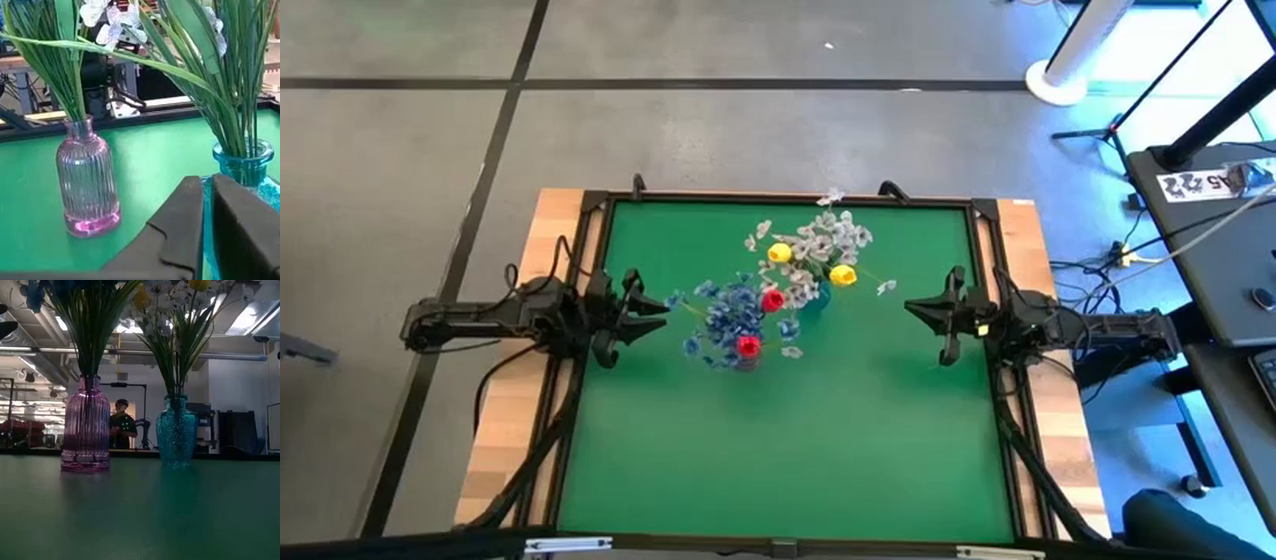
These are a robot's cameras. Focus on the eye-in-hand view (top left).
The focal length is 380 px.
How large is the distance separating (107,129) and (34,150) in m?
0.148

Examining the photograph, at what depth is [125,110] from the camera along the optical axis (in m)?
0.816

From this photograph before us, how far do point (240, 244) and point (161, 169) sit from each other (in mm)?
495

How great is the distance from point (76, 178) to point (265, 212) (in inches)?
12.45

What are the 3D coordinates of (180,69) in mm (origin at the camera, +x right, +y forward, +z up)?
(26, 236, 45)

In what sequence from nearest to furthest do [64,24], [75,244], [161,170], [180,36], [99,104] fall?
[180,36]
[64,24]
[75,244]
[161,170]
[99,104]

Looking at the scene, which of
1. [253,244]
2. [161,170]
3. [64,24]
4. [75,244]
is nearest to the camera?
[253,244]

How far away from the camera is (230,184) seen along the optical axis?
9.6 centimetres

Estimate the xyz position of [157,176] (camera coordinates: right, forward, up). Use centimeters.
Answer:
(2.7, 54.9, -5.3)

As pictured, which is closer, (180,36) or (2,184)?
(180,36)

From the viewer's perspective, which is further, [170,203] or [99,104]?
[99,104]

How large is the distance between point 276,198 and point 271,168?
0.960ft

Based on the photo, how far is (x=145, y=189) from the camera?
20.45 inches

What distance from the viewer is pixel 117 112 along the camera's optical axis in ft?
2.628

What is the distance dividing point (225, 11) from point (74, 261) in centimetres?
28.9

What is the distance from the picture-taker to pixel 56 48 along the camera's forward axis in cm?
32.7

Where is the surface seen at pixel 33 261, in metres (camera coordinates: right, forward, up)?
(-0.111, 0.398, -0.126)

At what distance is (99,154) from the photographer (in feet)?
1.250

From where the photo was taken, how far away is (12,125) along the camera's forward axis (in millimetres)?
771

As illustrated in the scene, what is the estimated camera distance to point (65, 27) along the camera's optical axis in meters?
0.314

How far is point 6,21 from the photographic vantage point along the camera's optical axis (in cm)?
30.4

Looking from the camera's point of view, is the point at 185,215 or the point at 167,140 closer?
the point at 185,215
